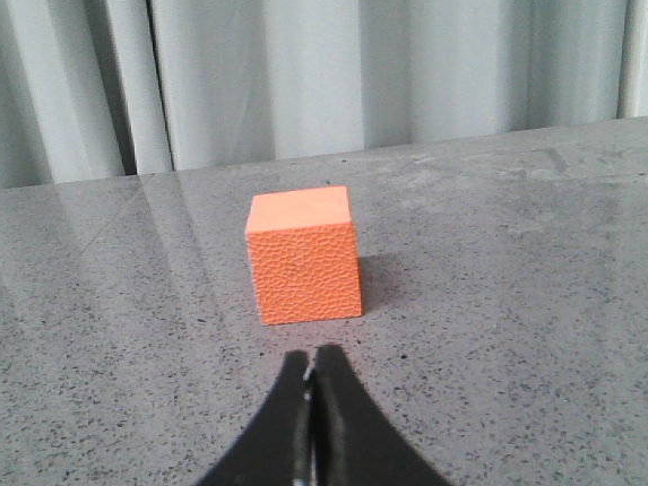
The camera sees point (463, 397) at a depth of 9.9 inches.
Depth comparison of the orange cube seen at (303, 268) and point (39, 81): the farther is point (39, 81).
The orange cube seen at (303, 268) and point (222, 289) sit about 3.4 inches from each other.
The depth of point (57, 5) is 23.1 inches.
